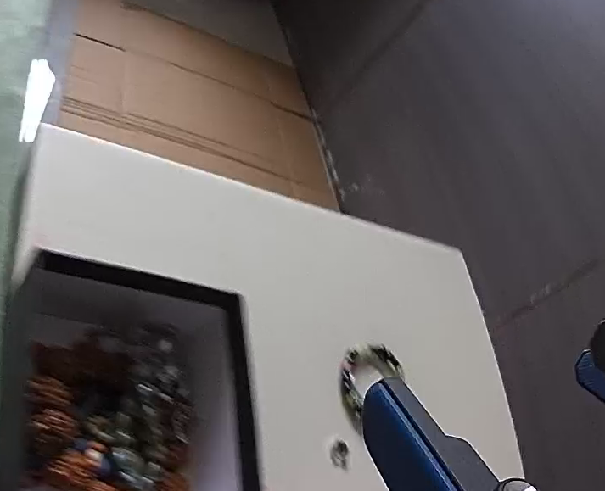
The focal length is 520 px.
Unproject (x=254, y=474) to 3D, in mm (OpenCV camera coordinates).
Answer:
(-16, 97, 207)

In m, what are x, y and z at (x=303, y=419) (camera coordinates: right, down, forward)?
(0.004, 0.107, 0.313)

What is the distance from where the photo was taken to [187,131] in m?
1.085

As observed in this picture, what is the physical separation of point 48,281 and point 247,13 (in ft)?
5.247

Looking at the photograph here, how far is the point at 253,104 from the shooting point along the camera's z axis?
129.6 centimetres

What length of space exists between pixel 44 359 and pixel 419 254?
377mm

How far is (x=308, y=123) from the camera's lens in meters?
1.408

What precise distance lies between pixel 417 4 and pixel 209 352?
1157mm

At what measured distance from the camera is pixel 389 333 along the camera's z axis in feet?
1.344

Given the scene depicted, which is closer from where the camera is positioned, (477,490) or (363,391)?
(477,490)

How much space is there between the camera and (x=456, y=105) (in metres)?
1.036

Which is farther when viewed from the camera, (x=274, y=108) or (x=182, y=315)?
(x=274, y=108)

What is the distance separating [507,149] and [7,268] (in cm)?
88.9

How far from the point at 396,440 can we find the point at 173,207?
26.2cm

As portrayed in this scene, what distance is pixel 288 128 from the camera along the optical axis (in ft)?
4.395

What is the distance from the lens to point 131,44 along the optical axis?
1.137m

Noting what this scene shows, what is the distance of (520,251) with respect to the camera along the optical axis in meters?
0.864

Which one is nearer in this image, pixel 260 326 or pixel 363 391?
pixel 260 326

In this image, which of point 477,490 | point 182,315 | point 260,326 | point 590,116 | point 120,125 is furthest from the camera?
point 120,125

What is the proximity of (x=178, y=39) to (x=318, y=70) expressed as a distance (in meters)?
0.414

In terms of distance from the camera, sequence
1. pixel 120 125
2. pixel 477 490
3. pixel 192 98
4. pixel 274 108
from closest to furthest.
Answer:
1. pixel 477 490
2. pixel 120 125
3. pixel 192 98
4. pixel 274 108

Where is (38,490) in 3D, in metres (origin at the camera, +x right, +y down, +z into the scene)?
(-0.095, 0.096, 0.165)

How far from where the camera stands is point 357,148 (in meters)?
1.264
